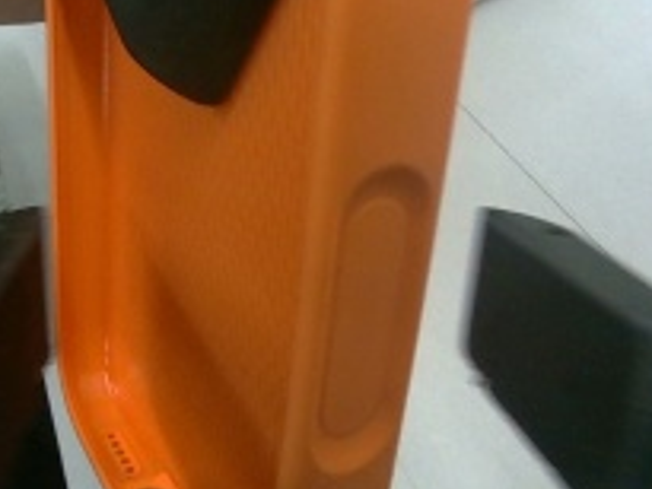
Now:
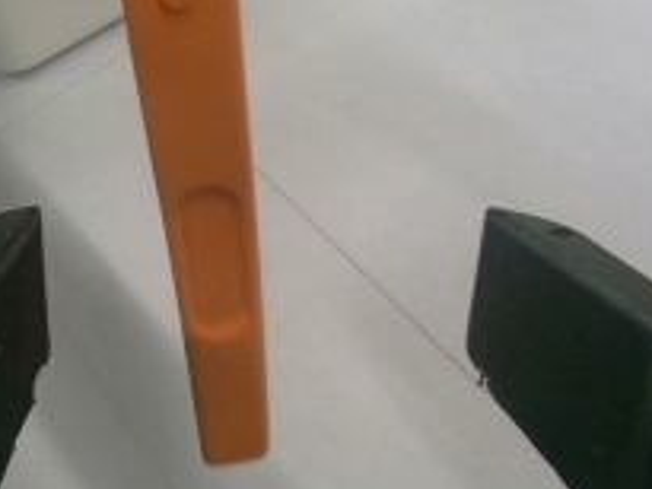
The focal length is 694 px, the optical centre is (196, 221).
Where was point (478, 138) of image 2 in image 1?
out of view
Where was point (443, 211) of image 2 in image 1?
out of view
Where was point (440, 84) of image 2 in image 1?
out of view
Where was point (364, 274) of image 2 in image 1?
out of view
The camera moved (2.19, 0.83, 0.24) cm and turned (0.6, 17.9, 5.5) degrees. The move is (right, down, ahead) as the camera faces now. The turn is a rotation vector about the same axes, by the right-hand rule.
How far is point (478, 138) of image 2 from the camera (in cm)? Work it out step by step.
In image 1: out of view, so can't triangulate
Depth by eye ~ 25.4 cm
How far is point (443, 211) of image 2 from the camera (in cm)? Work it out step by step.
In image 1: out of view, so can't triangulate
Depth by eye ~ 24.1 cm
